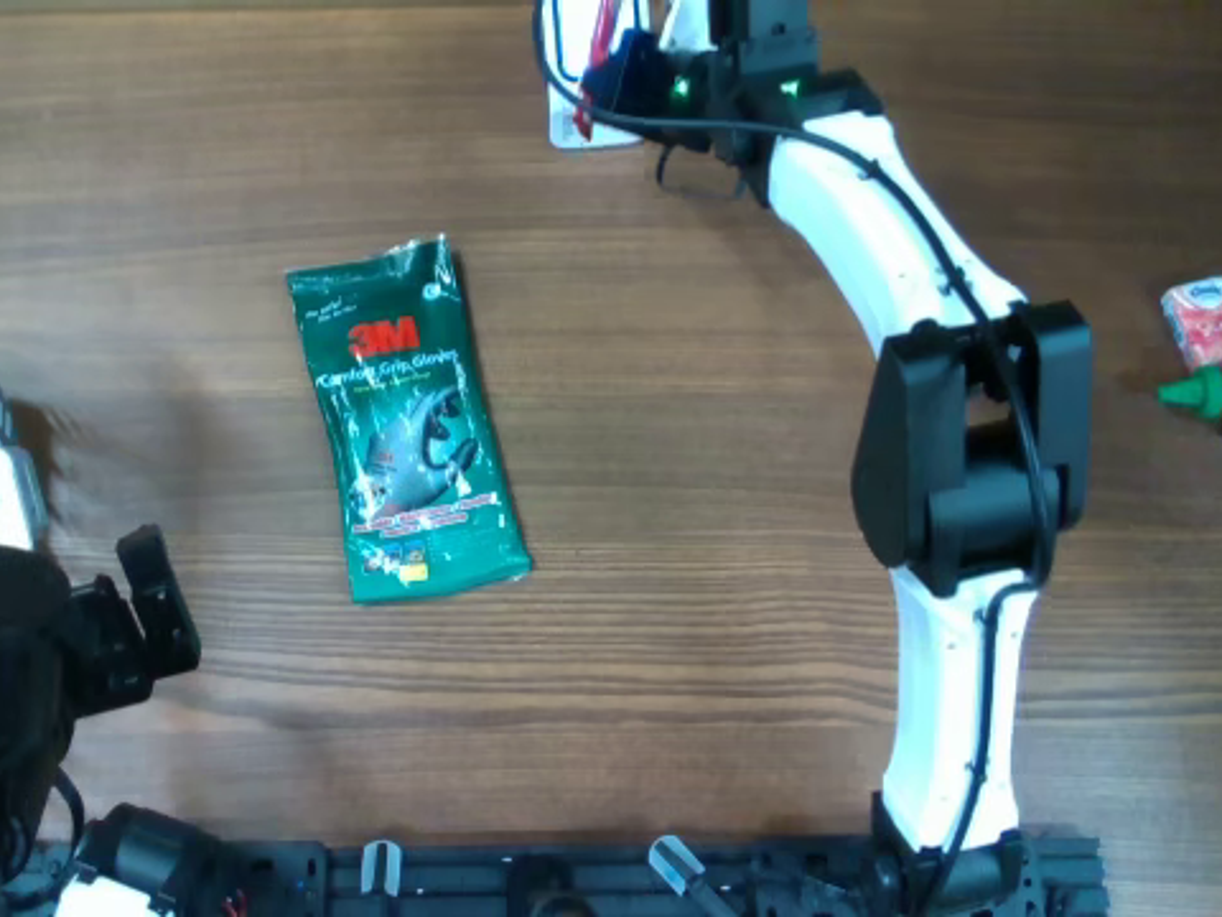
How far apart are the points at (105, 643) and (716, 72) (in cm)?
52.5
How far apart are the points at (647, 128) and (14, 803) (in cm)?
61.4
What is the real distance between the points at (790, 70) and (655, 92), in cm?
11.3
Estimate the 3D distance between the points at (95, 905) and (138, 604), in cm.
23.0
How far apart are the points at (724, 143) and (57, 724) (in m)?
0.49
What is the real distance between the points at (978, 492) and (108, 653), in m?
0.41
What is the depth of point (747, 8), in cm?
70.0
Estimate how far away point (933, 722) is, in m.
0.63
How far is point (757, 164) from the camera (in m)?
0.69
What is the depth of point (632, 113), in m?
0.81
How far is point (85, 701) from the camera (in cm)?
53.0
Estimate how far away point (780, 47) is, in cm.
70.9
